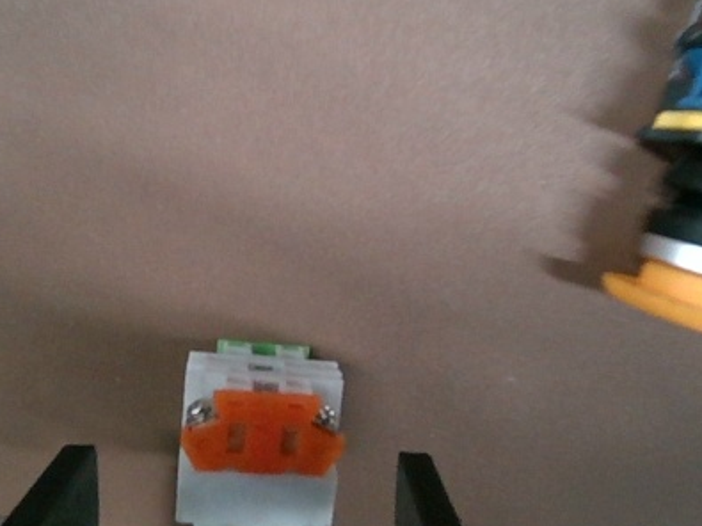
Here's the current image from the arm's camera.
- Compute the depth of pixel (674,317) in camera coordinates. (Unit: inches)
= 7
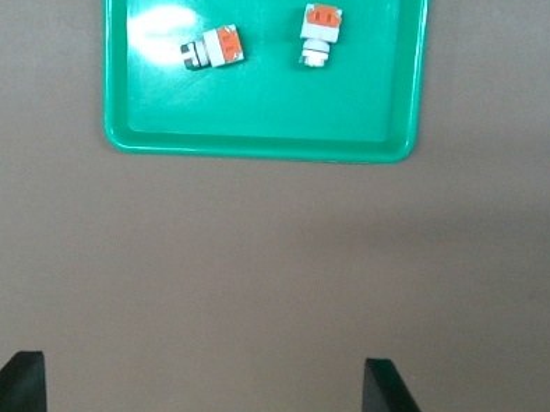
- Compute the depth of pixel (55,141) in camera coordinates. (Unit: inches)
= 23
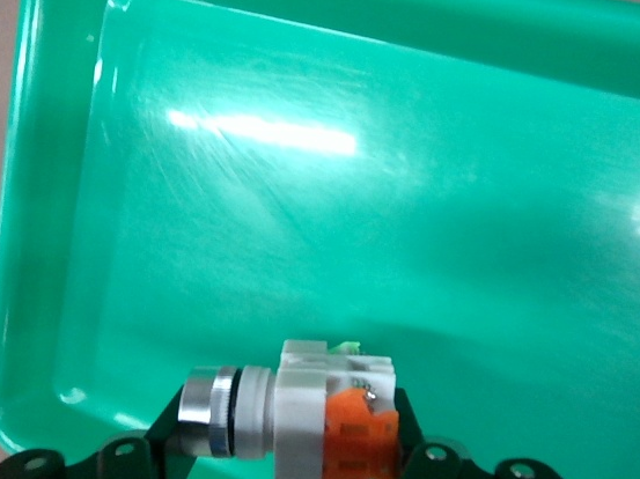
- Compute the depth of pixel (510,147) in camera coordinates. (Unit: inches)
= 7
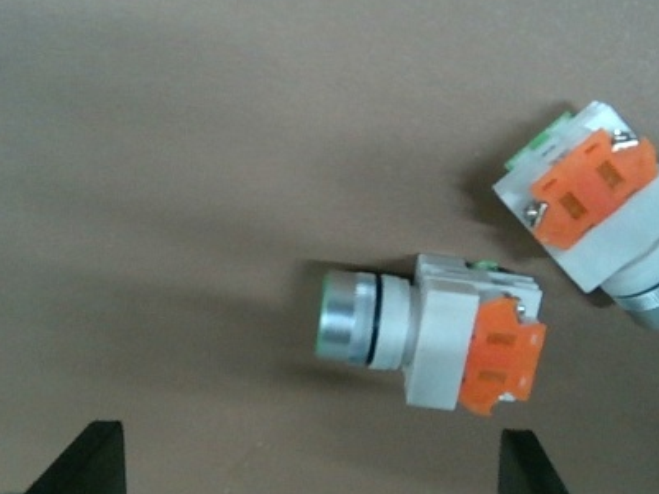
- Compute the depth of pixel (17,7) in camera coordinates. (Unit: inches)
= 7
